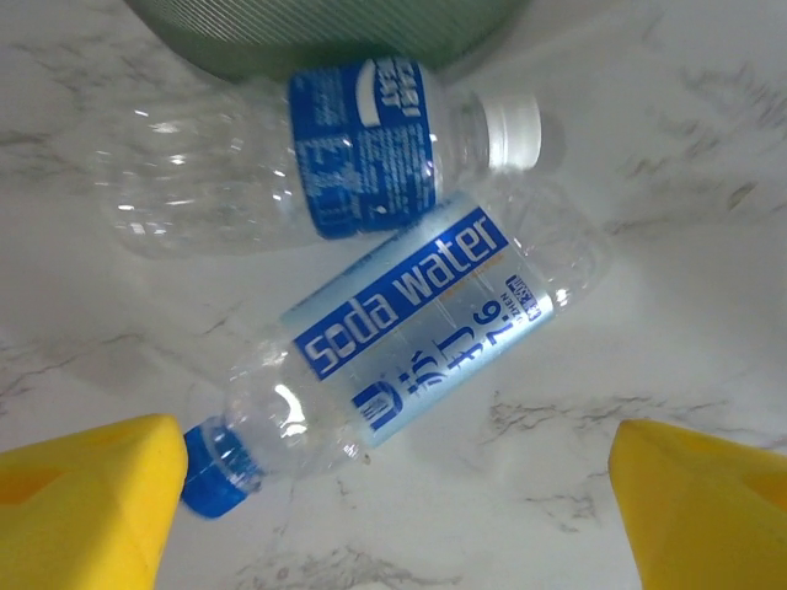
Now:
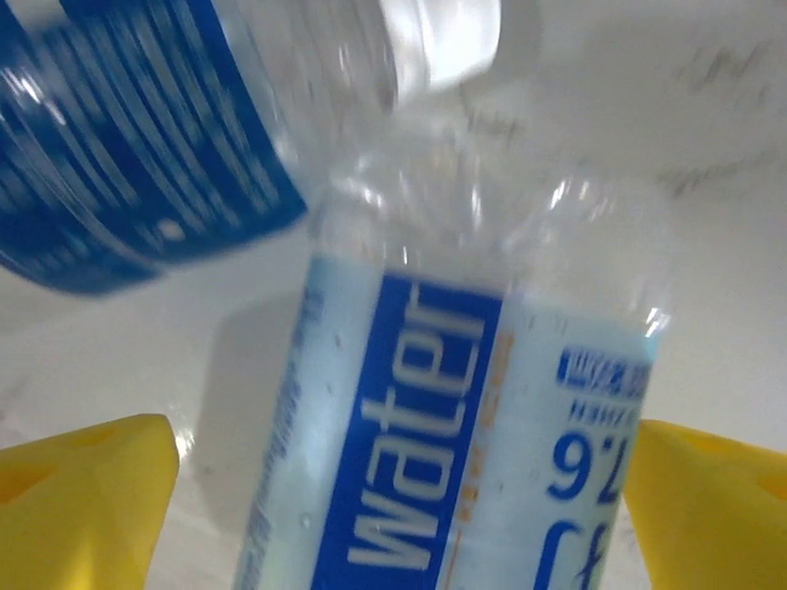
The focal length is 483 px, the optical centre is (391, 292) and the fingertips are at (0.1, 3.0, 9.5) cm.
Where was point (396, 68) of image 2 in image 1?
[488, 159]
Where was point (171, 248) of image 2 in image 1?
[376, 219]
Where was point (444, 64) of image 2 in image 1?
[512, 160]
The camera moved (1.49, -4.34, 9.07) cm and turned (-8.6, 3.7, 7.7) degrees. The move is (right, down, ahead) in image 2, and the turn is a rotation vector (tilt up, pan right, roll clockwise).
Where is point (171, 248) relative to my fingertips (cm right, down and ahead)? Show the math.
Same point in image 1: (376, 219)
Lens distortion: small
Without the rotation = (376, 219) rotated by (8.6, -3.7, -7.7) degrees = (329, 147)
Shift in x = 329 - 171 = 158 px
Pixels from centre = 329 - 391 = -62 px
Depth = (focal length * move right - pixels from centre * move ahead) / shift = (483 * 1.49 - (-62) * 9.07) / 158 = (719.67 - (-562.34)) / 158 = 1282.01 / 158 = 8.1 cm
Right of the camera = (x - centre x) * depth / focal length = (171 - 391) * 8.1 / 483 = -3.7 cm
Down from the camera = (y - centre y) * depth / focal length = (248 - 292) * 8.1 / 483 = -0.7 cm
From the fingertips = (right, down, depth) - fingertips = (-3.7, -0.7, 8.1) - (0.1, 3.0, 9.5) = (-3.8, -3.7, -1.4) cm
Between the fingers? no
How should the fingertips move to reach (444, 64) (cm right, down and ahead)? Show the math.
Same point in image 1: (512, 160)
Lens distortion: small, but the point shifts too little to triangulate reliably
Depth ~ 11.5 cm
Right of the camera = (x - centre x) * depth / focal length = (444 - 391) * 11.5 / 483 = 1.3 cm
Down from the camera = (y - centre y) * depth / focal length = (64 - 292) * 11.5 / 483 = -5.4 cm
From the fingertips = (right, down, depth) - fingertips = (1.3, -5.4, 11.5) - (0.1, 3.0, 9.5) = (1.2, -8.4, 2.0) cm
Between the fingers? no
